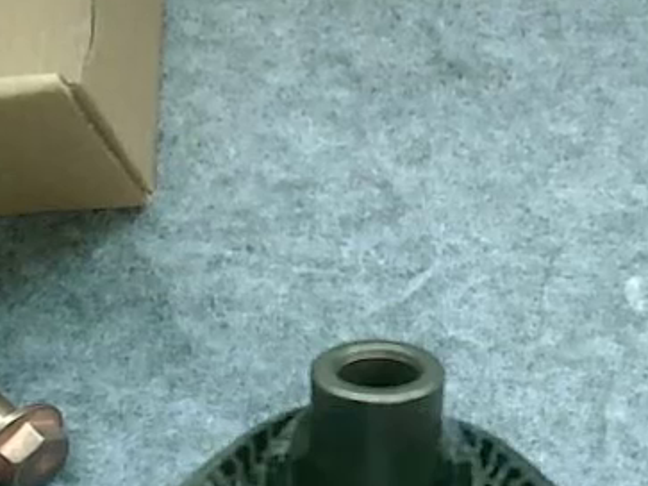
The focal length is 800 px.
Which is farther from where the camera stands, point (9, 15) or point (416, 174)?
point (9, 15)

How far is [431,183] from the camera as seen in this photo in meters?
0.211

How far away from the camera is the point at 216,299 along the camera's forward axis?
20.5 centimetres

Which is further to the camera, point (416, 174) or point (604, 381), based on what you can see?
point (416, 174)

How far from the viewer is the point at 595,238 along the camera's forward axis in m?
0.199

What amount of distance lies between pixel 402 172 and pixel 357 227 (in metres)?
0.020

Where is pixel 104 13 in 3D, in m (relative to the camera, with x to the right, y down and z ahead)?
(-0.049, -0.051, 0.191)

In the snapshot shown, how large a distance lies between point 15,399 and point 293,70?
11.1 cm

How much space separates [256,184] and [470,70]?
0.067 meters

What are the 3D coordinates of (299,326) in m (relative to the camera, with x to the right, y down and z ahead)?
(-0.006, 0.021, 0.200)

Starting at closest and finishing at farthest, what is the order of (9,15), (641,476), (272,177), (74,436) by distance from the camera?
(641,476) → (74,436) → (272,177) → (9,15)

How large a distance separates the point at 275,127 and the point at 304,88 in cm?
1.4

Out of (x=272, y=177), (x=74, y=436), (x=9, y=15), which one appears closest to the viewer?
(x=74, y=436)

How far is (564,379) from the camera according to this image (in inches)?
7.33

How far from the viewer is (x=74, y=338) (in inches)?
8.11

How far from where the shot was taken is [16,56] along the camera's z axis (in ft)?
0.792

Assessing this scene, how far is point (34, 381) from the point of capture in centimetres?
20.3

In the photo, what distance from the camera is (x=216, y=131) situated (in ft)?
0.739

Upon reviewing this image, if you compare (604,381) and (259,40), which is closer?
(604,381)

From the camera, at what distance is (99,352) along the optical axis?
0.668ft

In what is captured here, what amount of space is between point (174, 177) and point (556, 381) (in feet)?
0.369

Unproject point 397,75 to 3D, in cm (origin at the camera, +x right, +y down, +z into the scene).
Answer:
(2.0, -4.6, 22.6)
